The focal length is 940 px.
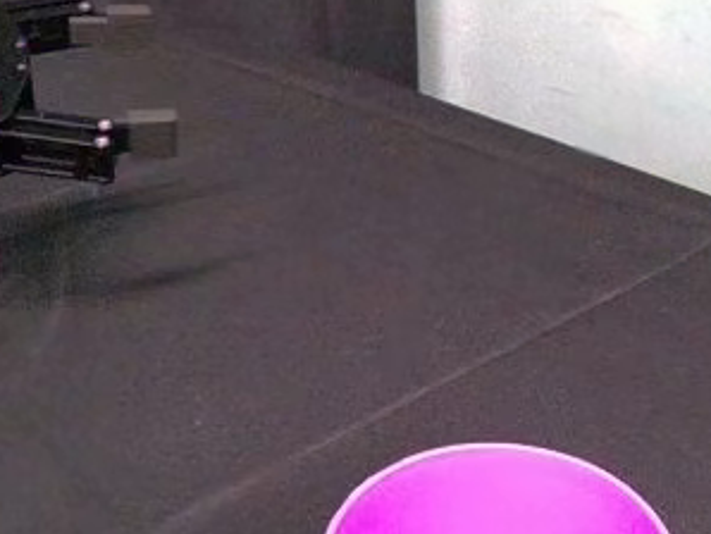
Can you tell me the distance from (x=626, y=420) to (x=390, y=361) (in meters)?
0.09

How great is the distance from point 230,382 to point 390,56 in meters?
0.68

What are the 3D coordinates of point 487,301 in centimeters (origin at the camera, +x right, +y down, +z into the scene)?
(5.8, 1.5, 40.5)

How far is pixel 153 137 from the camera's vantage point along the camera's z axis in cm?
36.8

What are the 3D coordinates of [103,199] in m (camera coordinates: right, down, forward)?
(-0.137, -0.037, 0.525)

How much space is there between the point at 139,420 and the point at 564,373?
0.16m

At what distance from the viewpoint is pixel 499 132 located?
58.9 centimetres

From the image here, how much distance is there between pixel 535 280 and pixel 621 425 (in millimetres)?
109

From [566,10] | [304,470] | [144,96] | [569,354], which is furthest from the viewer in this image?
[566,10]

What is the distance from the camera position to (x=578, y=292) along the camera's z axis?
1.343 ft

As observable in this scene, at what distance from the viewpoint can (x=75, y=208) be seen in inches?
20.34

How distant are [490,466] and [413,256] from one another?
11.25 inches

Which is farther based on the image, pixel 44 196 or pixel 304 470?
pixel 44 196

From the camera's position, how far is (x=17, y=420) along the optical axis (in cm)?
34.8

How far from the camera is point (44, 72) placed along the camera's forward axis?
761 mm

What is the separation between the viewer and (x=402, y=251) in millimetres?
452

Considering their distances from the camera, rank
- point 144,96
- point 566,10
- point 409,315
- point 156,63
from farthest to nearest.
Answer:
1. point 566,10
2. point 156,63
3. point 144,96
4. point 409,315

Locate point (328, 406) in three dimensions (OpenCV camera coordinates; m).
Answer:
(-0.009, 0.051, 0.344)

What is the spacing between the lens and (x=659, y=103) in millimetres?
830

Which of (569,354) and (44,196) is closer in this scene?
(569,354)

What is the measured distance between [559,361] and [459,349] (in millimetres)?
40

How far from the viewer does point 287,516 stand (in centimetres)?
29.5

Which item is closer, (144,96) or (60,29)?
(60,29)
